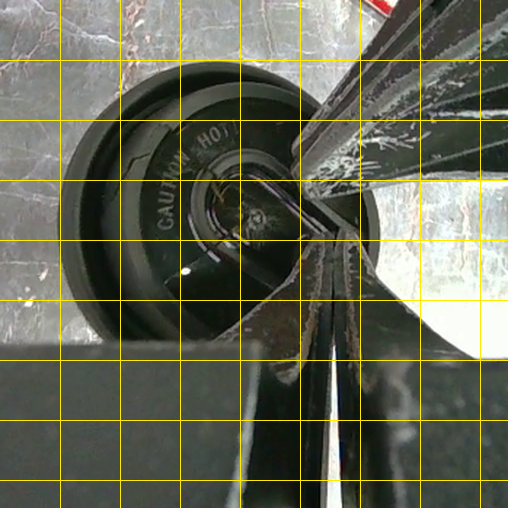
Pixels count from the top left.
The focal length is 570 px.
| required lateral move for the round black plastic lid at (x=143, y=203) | Left. |
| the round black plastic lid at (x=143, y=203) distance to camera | 135 mm. |
